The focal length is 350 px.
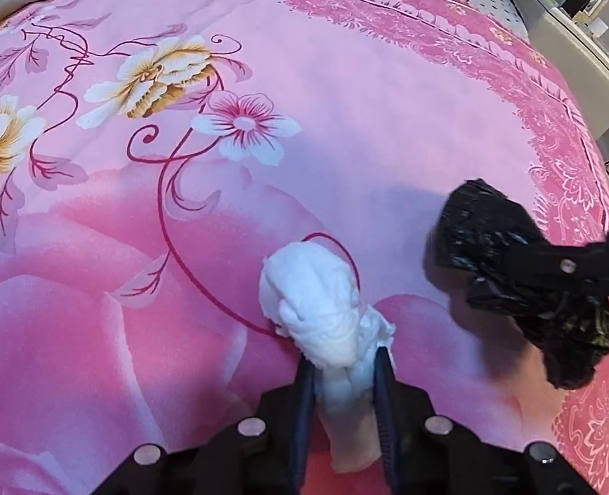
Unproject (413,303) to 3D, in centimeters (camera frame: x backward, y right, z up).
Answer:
(-16.4, 5.4, -2.8)

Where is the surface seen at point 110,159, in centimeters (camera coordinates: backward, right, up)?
(-16.2, -10.6, 4.9)

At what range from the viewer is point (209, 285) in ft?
0.475

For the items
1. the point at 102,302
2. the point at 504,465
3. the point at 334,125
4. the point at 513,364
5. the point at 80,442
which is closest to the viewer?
the point at 504,465

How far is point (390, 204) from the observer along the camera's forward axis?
193 millimetres

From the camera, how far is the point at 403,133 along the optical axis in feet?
0.745

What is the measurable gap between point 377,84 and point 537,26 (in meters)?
0.974

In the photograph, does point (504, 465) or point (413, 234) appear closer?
point (504, 465)

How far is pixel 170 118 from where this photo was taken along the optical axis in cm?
18.2

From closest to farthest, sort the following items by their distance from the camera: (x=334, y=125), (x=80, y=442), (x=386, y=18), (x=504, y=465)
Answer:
(x=504, y=465) → (x=80, y=442) → (x=334, y=125) → (x=386, y=18)

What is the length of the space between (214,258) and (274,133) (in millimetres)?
88

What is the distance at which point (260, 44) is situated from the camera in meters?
0.241

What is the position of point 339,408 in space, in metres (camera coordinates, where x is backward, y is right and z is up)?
(-0.109, 0.011, -0.056)

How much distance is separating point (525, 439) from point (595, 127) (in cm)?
127.2

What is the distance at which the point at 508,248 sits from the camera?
0.454 feet

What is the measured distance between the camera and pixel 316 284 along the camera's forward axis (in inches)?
4.37

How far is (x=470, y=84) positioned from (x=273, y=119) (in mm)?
223

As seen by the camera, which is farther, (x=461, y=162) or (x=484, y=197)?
(x=461, y=162)

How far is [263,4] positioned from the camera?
0.923 ft

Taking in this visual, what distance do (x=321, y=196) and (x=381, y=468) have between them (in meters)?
0.137

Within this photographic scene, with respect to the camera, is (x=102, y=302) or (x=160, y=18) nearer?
(x=102, y=302)

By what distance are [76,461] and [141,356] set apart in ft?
0.167

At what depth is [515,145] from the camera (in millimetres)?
257
